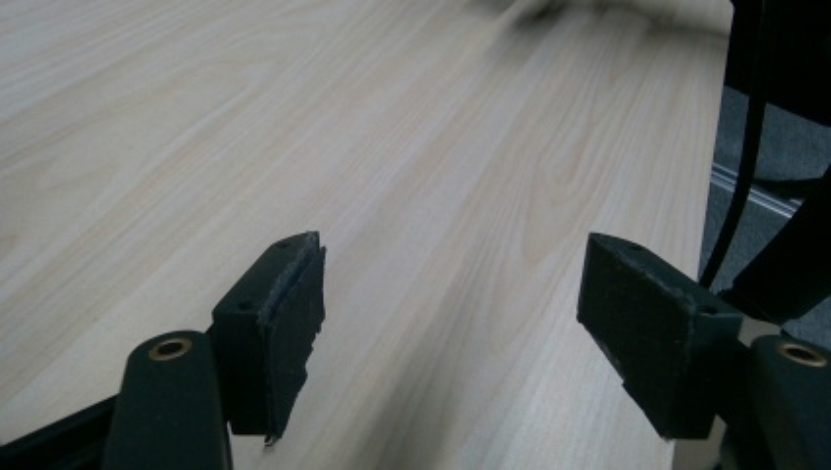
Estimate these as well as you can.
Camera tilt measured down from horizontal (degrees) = 55
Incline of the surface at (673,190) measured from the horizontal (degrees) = 0
